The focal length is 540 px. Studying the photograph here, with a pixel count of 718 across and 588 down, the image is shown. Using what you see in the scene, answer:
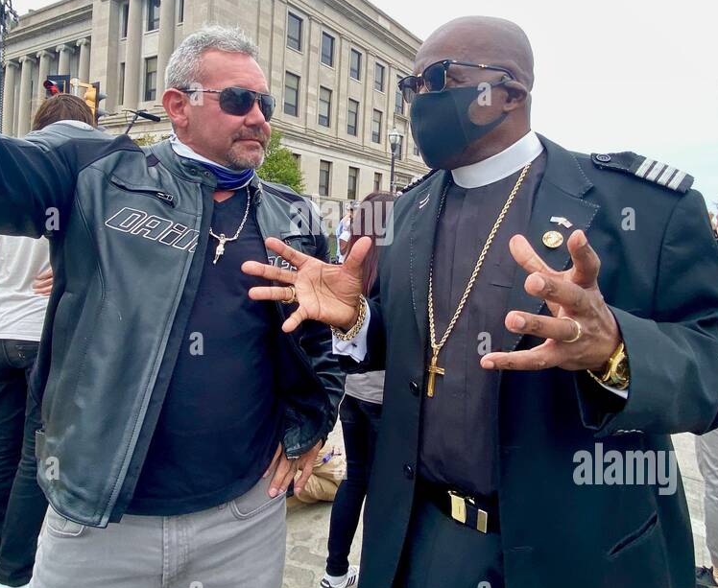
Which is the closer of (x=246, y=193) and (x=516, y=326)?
(x=516, y=326)

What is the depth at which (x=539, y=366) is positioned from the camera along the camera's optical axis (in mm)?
1124

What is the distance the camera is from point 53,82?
4.58 m

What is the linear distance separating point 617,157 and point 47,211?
1.72 metres

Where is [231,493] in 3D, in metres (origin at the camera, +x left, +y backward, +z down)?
(0.40, -1.71, 0.62)

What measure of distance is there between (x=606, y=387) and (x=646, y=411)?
89mm

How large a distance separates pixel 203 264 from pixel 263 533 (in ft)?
3.02

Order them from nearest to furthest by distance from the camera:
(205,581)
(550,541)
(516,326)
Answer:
(516,326) < (550,541) < (205,581)

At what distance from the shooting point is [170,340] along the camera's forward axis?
1599 millimetres

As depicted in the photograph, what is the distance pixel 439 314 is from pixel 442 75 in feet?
2.46

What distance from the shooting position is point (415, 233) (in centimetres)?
180

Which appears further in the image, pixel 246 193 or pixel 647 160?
pixel 246 193

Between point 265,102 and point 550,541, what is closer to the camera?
point 550,541

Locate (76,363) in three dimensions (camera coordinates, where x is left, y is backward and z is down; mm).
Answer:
(839, -1573, 201)

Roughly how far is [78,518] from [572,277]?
143 cm

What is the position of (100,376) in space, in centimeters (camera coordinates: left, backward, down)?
(75, -154, 23)

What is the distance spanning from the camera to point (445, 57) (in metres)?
1.68

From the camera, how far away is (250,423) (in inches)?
69.7

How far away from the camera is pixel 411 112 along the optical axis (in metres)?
1.87

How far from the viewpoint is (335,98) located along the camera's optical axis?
35916 millimetres

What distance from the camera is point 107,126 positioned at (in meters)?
27.6

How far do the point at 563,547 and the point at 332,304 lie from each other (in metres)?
0.88

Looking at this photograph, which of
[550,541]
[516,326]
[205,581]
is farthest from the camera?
[205,581]
